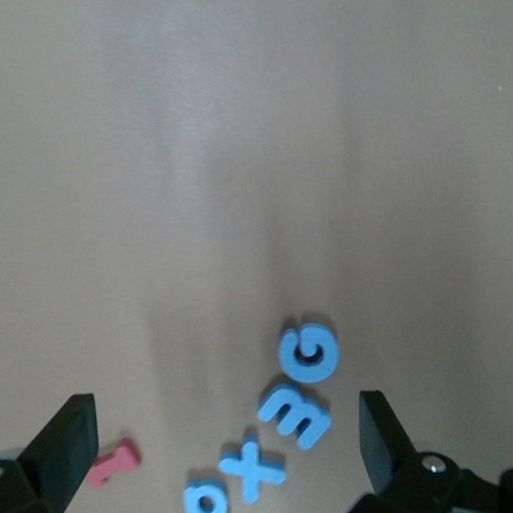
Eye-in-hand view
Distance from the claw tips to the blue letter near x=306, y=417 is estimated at 99 millimetres.
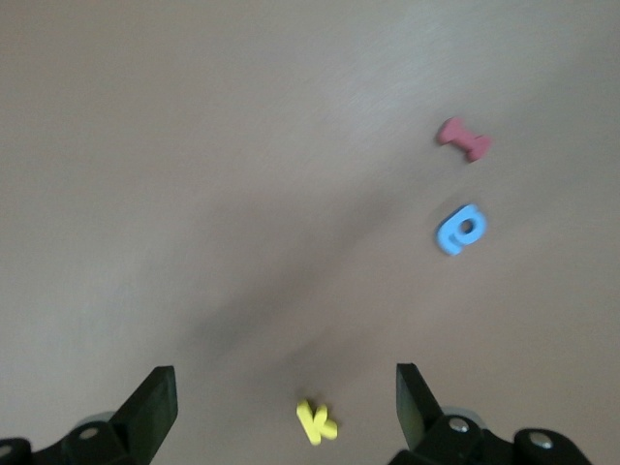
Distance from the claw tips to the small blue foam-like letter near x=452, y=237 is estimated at 156 millimetres.
